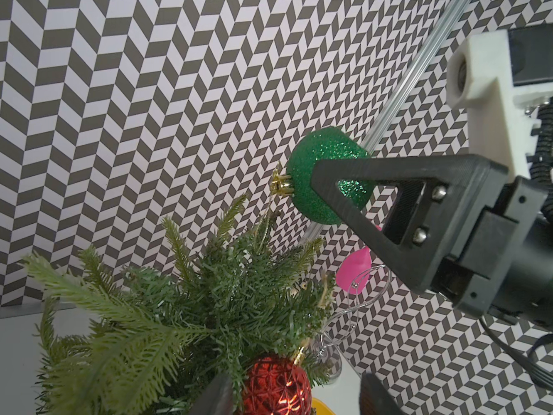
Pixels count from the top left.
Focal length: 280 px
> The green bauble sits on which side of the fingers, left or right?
right
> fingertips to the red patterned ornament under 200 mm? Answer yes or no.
yes
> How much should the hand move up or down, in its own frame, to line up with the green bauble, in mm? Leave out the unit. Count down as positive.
-53
